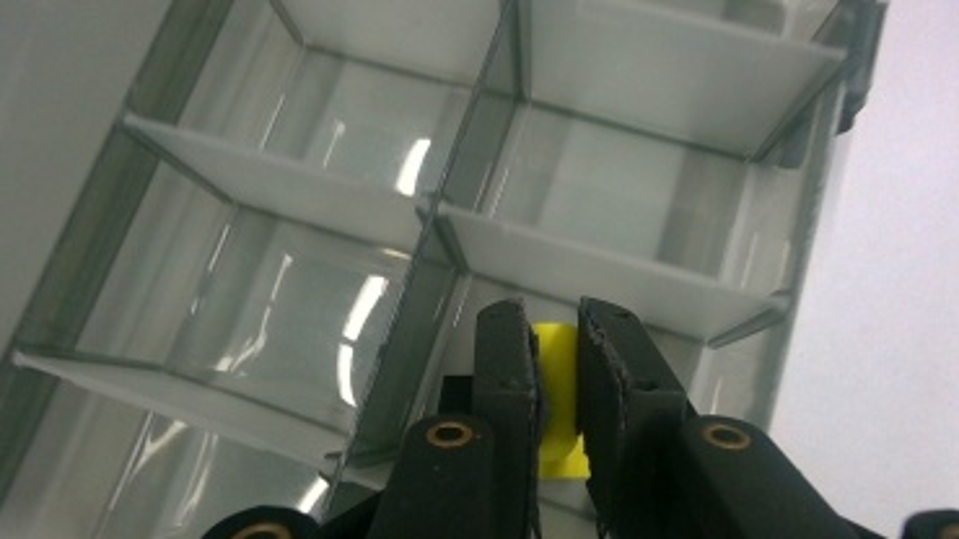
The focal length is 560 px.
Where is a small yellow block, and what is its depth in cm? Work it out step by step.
Location: (555, 351)
Edge pixels: (555, 321), (564, 479)
Span in the image = sqrt((564 - 555)**2 + (479 - 321)**2) = 158 px
True span ~ 2.8 cm
Distance = focal length * true span / span in the image = 560 * 2.8 / 158 = 9.9 cm
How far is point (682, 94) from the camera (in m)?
0.125
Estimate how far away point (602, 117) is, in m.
0.145
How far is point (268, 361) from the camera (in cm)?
13.9
